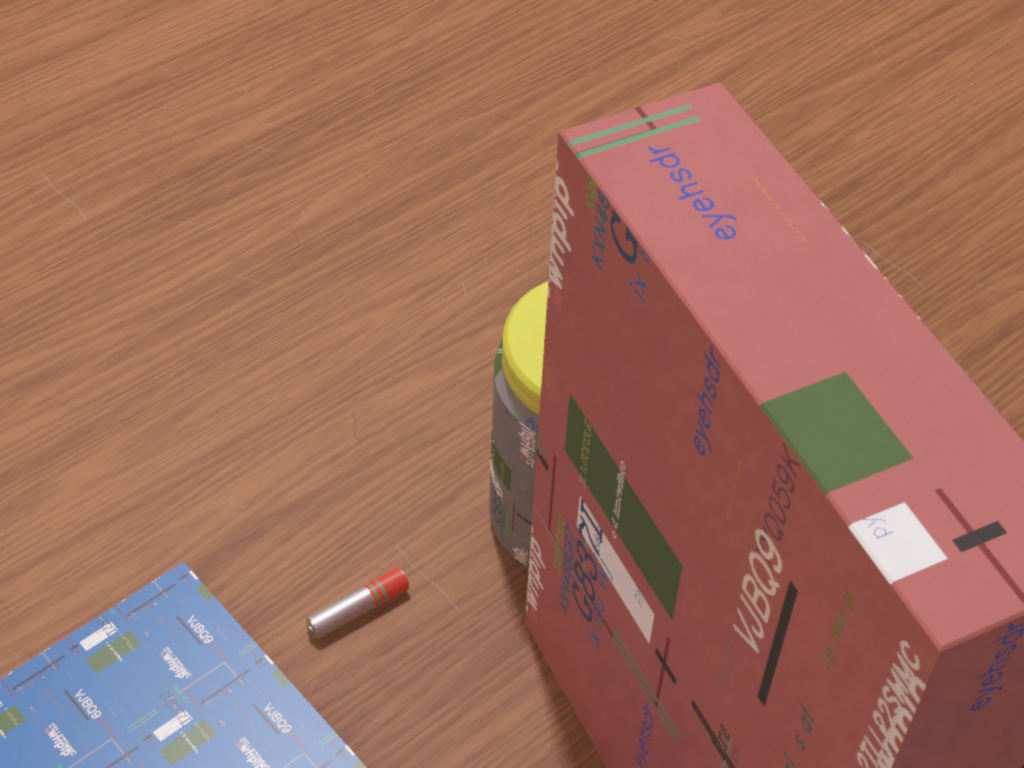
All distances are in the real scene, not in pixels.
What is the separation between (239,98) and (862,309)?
0.530m

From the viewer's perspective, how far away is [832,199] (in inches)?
34.55

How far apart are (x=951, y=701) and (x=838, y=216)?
482 millimetres

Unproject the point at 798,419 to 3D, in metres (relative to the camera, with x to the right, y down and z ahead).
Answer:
(0.073, 0.009, 0.435)

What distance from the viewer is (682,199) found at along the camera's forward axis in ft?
1.590

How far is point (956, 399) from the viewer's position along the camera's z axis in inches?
17.34

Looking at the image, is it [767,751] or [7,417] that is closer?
[767,751]

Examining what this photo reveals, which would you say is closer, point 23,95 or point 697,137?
point 697,137

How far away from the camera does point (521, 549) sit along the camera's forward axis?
71.4cm

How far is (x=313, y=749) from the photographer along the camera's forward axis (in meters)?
0.659

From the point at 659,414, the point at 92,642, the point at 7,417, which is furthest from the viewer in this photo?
the point at 7,417

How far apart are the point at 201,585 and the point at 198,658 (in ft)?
0.113

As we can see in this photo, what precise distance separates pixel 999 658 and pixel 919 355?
0.271 feet

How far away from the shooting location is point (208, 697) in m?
0.672

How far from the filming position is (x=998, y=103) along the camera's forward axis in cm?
93.0

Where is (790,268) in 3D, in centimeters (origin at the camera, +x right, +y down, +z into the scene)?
(7.6, -3.2, 46.9)

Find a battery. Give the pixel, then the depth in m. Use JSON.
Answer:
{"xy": [357, 603], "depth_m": 0.702}

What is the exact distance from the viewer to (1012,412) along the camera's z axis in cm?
79.0
